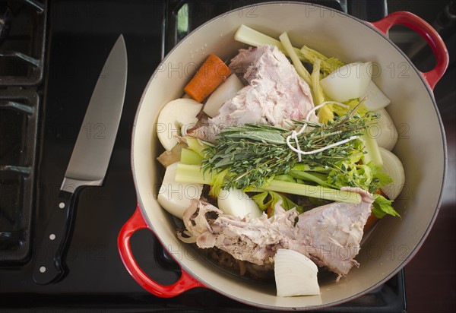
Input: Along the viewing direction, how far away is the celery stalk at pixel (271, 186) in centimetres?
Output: 75.0
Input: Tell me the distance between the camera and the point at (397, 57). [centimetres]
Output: 75.0
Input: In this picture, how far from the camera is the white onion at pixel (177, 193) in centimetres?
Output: 76.1
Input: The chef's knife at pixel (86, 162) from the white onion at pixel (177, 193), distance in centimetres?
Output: 13.1
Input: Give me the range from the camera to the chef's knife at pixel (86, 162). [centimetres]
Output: 80.1
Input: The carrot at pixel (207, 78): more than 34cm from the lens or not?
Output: Yes
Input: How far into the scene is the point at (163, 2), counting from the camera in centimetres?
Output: 83.9
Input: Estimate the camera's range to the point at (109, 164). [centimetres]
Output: 81.3
